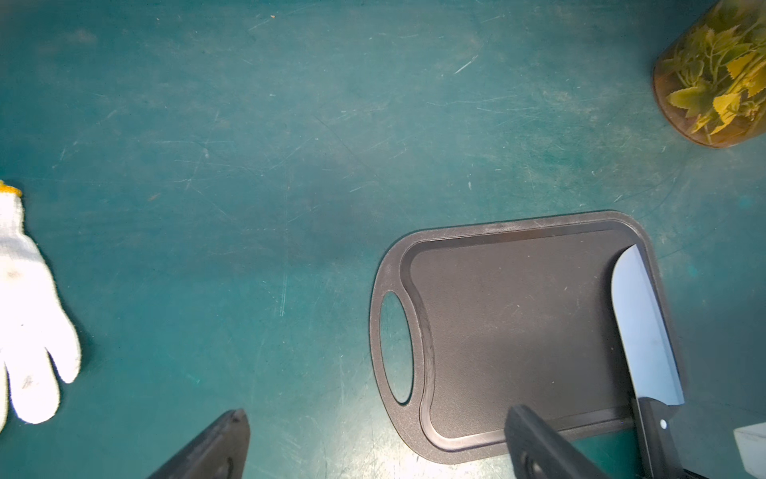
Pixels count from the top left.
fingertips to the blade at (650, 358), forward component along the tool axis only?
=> Roughly 13.5 centimetres ahead of the tips.
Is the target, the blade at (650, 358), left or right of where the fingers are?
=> I'd say right.
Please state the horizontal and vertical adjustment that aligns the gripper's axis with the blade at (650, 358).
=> The gripper should go 27.6 centimetres right and 12.3 centimetres down.
